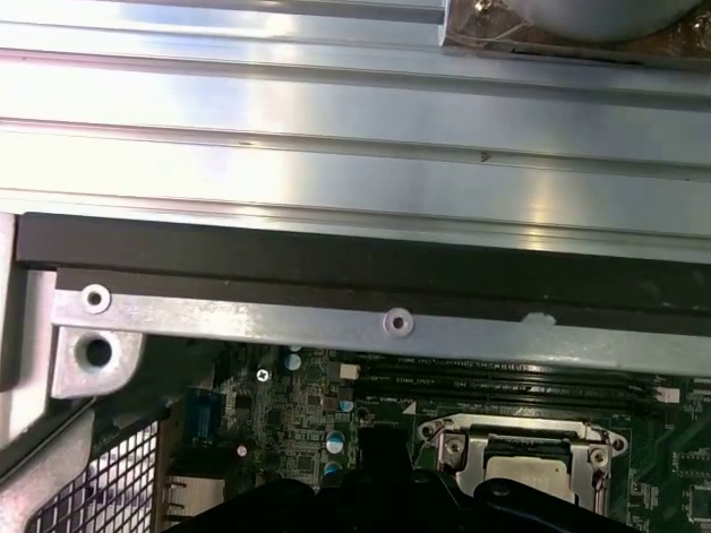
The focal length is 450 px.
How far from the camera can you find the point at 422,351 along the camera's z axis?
73 millimetres

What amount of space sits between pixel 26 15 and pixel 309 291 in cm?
28.4

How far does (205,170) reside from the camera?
0.248 meters

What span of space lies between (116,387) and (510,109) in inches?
9.71

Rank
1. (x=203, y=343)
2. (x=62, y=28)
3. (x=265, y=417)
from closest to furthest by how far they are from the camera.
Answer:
(x=203, y=343) → (x=265, y=417) → (x=62, y=28)

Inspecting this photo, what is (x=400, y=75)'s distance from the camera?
0.834 feet

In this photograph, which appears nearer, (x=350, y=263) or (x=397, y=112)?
(x=350, y=263)

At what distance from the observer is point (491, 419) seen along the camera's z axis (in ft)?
0.712

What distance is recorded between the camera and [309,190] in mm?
249

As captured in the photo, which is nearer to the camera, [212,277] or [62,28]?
[212,277]

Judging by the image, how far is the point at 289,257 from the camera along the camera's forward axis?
7.3cm

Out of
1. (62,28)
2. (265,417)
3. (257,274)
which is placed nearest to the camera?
(257,274)

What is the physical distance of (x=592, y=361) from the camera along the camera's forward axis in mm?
73

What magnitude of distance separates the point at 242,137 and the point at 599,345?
222mm

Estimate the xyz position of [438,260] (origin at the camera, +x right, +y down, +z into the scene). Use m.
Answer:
(0.013, -0.001, 0.073)

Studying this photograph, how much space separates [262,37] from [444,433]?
0.234 metres

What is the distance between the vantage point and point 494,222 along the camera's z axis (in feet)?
0.821

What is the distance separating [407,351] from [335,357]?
14.3cm

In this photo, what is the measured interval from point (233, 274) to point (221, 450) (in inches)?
6.74

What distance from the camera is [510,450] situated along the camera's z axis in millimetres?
212

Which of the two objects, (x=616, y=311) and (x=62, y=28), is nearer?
(x=616, y=311)

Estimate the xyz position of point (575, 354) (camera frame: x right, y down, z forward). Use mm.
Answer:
(36, 14, 73)

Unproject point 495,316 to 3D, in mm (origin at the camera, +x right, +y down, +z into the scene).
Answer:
(23, 8, 73)
